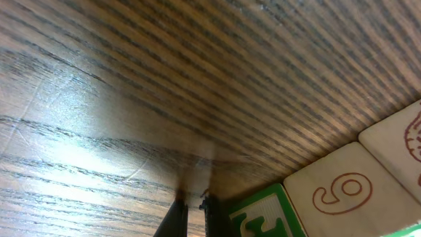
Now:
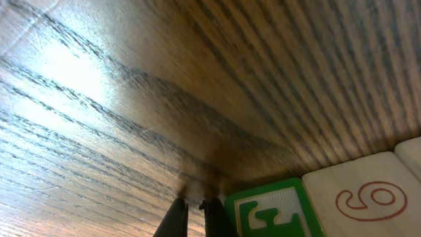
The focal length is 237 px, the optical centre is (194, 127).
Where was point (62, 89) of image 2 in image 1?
[53, 165]
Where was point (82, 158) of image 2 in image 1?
[87, 212]
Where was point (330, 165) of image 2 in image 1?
[303, 167]
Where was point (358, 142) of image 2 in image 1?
[317, 143]
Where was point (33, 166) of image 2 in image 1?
[52, 226]
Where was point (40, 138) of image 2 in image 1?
[49, 204]
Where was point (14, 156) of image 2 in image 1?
[35, 223]
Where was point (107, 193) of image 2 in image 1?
[119, 234]
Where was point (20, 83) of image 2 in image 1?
[21, 169]
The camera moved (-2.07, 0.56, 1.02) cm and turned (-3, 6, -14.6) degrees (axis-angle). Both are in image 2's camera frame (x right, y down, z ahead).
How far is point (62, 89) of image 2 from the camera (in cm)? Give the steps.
Same point in image 1: (53, 165)
Lens distortion: small
With the camera's turn undone = (53, 165) rotated by (3, -6, 14.6) degrees = (14, 112)
Shift in x = 14 - 62 = -48 px
Pixels from centre = 14 - 194 = -180 px
Depth = (focal length * move right - pixels from centre * move ahead) / shift = (237 * (-2.07) - (-180) * 1.02) / (-48) = (-490.59 - (-183.6)) / (-48) = -306.99 / (-48) = 6.4 cm
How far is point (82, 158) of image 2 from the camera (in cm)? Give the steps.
Same point in image 1: (87, 212)
Lens distortion: small
With the camera's turn undone = (87, 212) rotated by (3, -6, 14.6) degrees = (40, 169)
Shift in x = 40 - 82 = -42 px
Pixels from centre = 40 - 194 = -154 px
Depth = (focal length * move right - pixels from centre * move ahead) / shift = (237 * (-2.07) - (-154) * 1.02) / (-42) = (-490.59 - (-157.08)) / (-42) = -333.51 / (-42) = 7.9 cm
